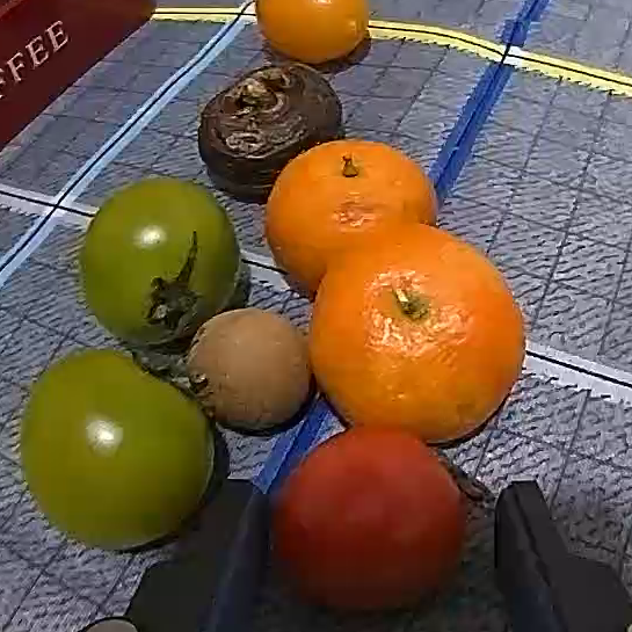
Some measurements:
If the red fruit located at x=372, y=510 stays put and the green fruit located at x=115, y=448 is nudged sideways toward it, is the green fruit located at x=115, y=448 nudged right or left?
Right
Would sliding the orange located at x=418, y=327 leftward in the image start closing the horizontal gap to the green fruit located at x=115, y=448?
Yes
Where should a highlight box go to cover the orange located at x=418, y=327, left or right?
Right
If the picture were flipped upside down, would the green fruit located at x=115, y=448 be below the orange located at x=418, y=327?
No
